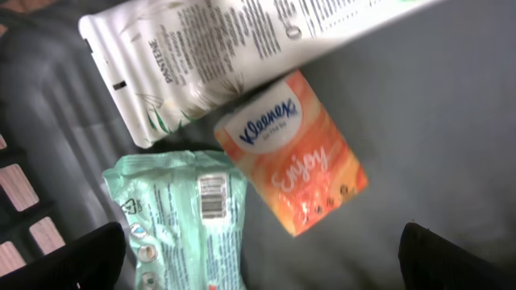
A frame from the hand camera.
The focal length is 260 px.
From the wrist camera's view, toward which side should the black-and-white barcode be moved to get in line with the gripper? Right.
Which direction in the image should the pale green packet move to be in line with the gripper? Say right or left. Right.
